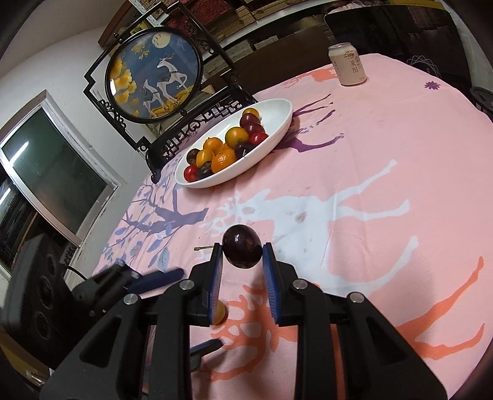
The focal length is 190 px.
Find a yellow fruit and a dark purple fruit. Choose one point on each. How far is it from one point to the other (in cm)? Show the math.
Yellow fruit: pixel (204, 156), depth ≈ 32.7 cm
Dark purple fruit: pixel (242, 246), depth ≈ 12.0 cm
Gap in the image plane ≈ 13.0 cm
Depth gap = 32.7 - 12.0 = 20.7 cm
Straight-line distance = √(gap in the image plane² + depth gap²) = √(13.0² + 20.7²) = 24.4 cm
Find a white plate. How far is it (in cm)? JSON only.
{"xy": [276, 111], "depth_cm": 33.7}
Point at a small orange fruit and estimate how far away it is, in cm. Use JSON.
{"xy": [226, 157], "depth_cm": 26.0}
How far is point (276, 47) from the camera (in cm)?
82.9
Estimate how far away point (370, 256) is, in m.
0.112
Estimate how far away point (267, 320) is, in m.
0.126
